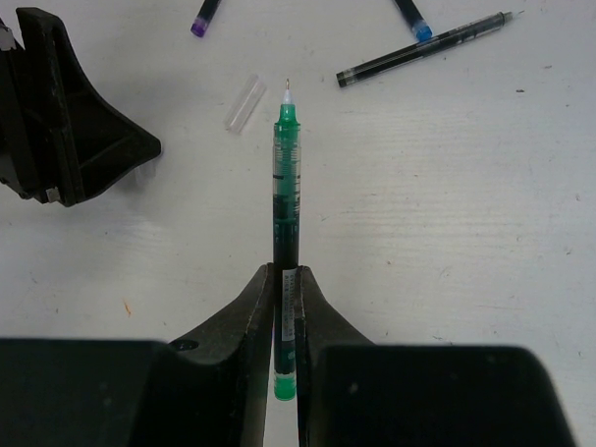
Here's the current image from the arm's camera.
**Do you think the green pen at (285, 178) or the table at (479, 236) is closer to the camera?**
the green pen

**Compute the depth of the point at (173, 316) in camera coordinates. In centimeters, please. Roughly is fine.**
27 cm

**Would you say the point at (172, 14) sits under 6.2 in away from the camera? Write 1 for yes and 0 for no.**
0

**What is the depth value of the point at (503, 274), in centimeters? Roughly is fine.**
22 cm

